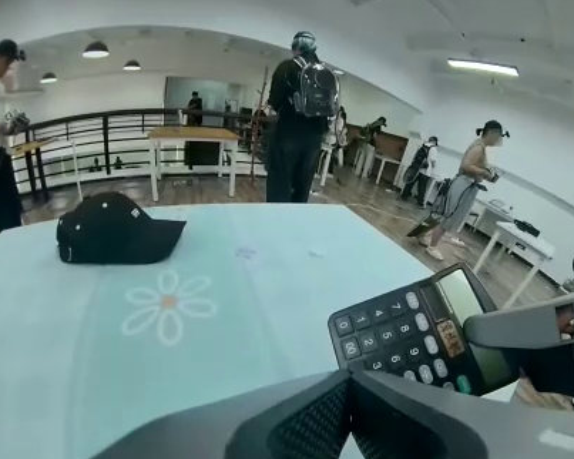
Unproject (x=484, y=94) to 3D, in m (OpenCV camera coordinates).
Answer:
(3.481, -2.841, 2.752)

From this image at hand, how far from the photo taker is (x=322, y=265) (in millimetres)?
456

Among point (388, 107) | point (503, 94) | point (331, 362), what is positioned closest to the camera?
point (331, 362)

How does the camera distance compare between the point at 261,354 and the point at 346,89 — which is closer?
the point at 261,354

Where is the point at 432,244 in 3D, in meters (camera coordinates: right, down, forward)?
(1.679, 0.129, 2.132)

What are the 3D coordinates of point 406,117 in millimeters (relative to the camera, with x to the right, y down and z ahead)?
(2664, -2813, 4440)

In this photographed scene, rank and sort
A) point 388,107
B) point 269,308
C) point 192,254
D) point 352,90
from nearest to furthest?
1. point 269,308
2. point 192,254
3. point 388,107
4. point 352,90

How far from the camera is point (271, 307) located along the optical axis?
33.8 centimetres

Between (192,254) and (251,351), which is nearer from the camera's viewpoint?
(251,351)

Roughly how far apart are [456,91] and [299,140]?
419.3 centimetres

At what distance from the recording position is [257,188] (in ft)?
9.930

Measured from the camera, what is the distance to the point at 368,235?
628 millimetres

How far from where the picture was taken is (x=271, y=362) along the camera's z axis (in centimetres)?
24.9

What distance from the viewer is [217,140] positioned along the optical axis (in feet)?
7.515

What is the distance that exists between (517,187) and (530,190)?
0.810ft

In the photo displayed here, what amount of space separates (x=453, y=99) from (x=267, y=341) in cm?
539.4

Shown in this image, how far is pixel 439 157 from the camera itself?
3.885 m

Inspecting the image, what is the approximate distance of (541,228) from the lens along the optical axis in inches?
84.40

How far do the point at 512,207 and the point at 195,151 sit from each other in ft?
17.936

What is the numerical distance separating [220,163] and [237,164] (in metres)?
0.322

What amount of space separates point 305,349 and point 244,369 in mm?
86

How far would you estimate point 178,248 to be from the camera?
0.461 meters
